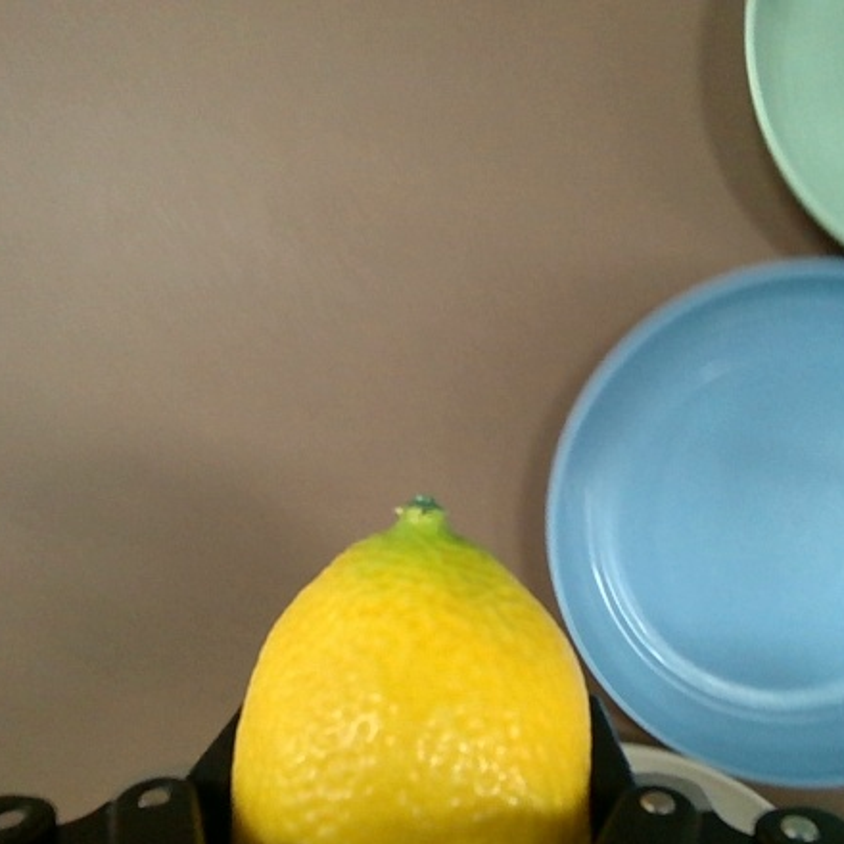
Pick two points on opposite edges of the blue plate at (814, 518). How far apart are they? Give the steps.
Real size: about 19.8 cm
Opposite edges: (813, 259), (813, 785)
Apparent size = 785 - 259 = 526 px
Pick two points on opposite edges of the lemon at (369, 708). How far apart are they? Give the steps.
Real size: about 5.5 cm
Opposite edges: (244, 708), (587, 708)
Apparent size = 587 - 244 = 343 px
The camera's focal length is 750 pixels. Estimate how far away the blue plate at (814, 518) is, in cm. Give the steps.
Depth = focal length * real size / apparent size = 750 * 19.8 / 526 = 28.2 cm
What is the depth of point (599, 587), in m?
0.290
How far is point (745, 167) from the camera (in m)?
0.294
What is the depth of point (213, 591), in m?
0.314
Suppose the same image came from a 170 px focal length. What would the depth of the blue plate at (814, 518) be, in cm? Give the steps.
Depth = focal length * real size / apparent size = 170 * 19.8 / 526 = 6.4 cm
